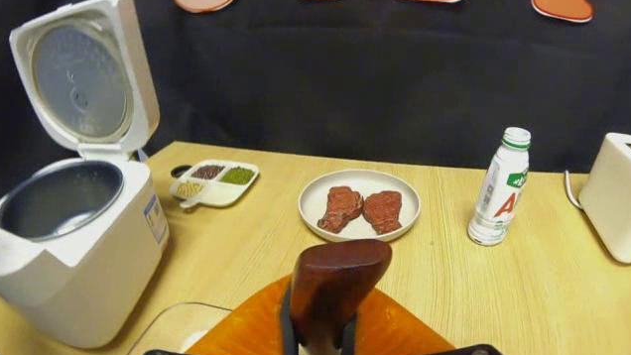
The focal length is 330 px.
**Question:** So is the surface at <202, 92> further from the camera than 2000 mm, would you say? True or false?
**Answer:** false

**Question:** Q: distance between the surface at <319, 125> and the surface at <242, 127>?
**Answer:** 237 mm

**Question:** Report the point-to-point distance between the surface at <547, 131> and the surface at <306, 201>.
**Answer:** 582 mm

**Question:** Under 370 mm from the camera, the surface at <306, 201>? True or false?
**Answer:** false

